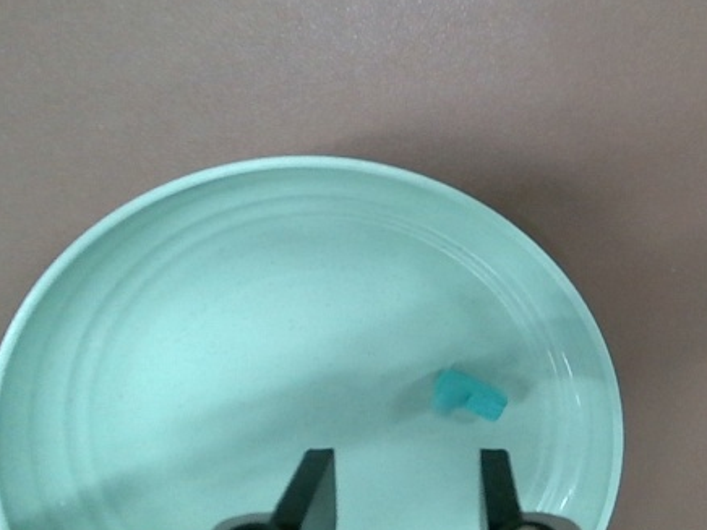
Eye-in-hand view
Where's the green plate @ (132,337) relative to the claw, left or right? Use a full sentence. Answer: In this image, the green plate @ (132,337) sits on the gripper's left.
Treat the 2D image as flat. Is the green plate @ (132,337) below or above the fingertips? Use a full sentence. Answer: The green plate @ (132,337) appears above the fingertips in the 2D image.
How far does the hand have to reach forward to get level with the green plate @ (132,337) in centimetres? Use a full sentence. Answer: The axial distance from the jaws to the green plate @ (132,337) is 4.1cm.
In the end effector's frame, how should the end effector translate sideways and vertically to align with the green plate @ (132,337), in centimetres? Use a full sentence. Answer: It's 9.1cm to the left and 2.9cm up in the gripper's frame.
